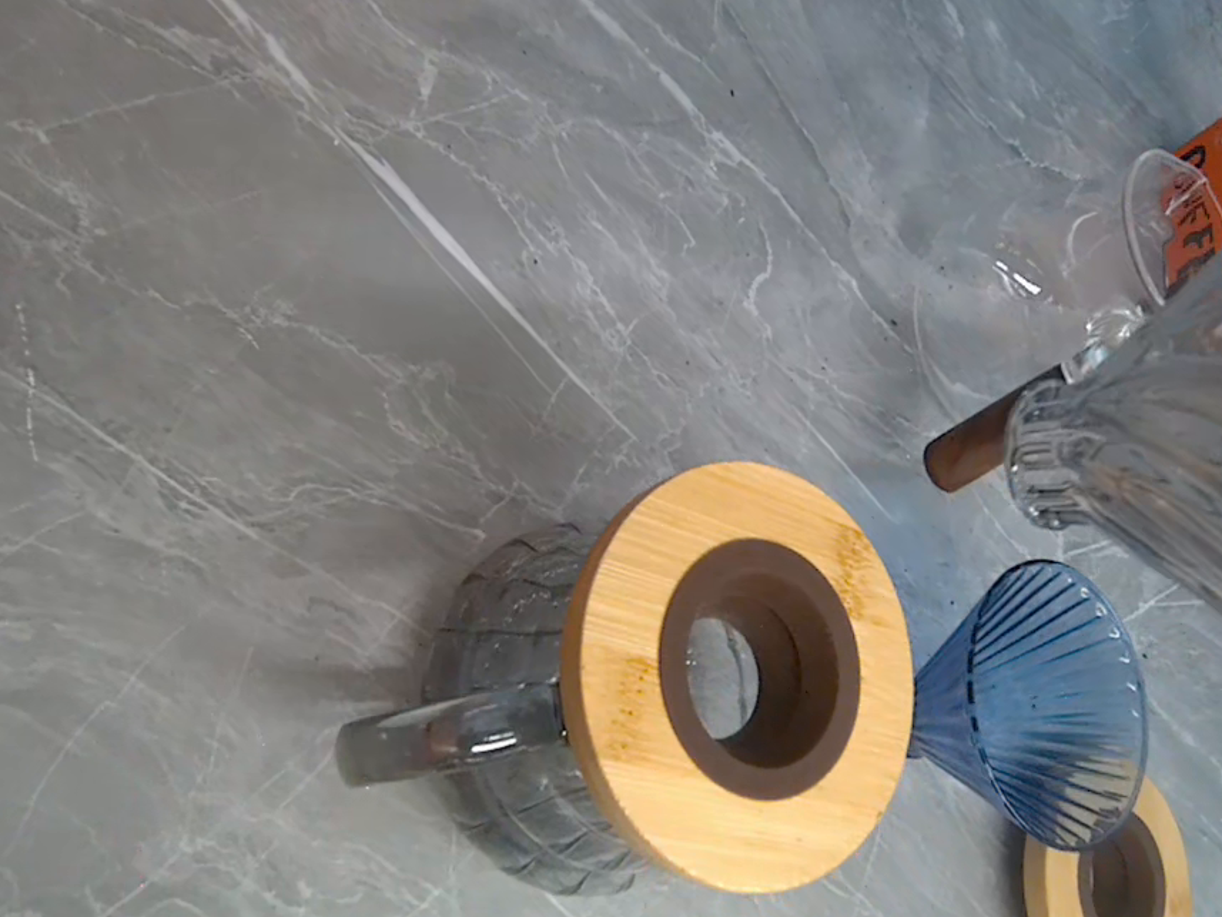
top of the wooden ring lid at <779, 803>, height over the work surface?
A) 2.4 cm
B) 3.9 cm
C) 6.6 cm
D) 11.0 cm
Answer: D
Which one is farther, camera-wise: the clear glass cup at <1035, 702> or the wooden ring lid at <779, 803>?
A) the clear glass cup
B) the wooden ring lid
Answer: A
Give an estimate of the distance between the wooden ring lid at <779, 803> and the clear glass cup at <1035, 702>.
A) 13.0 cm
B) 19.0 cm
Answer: B
